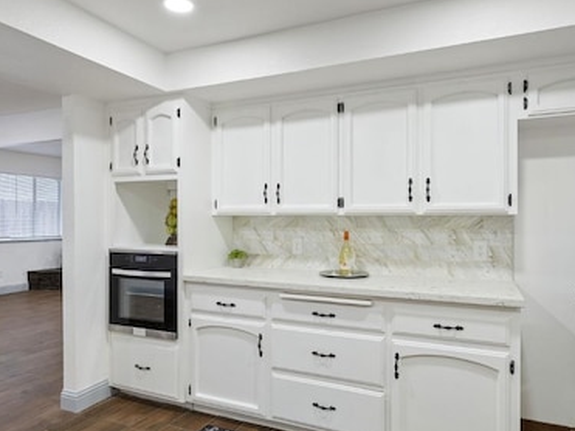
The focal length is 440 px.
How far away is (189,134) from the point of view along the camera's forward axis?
3.10m

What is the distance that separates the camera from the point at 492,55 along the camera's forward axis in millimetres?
2398

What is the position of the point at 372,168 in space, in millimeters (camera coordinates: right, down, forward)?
(543, -299, 2816)

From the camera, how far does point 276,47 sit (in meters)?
2.68

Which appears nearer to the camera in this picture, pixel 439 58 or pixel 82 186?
pixel 439 58

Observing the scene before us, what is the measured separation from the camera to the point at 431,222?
2.92m

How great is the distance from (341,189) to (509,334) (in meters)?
1.28

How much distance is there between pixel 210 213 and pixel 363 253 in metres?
1.17

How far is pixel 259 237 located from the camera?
3.47m

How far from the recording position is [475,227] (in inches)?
111

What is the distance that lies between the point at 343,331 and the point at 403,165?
1.08 meters

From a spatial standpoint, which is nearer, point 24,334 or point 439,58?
point 439,58

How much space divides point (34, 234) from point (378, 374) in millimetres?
7657

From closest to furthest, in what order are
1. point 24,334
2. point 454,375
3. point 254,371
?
point 454,375 → point 254,371 → point 24,334

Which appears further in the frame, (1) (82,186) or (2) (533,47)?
(1) (82,186)

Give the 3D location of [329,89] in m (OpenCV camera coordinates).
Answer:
(0.28, -0.83, 2.93)

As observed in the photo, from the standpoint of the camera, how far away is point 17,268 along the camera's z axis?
7.69m

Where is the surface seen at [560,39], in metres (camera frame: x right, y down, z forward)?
(1.35, -0.87, 2.22)

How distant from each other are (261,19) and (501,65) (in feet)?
4.57

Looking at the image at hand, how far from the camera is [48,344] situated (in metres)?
4.59

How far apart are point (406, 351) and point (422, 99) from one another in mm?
1480

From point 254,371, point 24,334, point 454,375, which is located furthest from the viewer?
point 24,334

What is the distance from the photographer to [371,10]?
2.44 metres
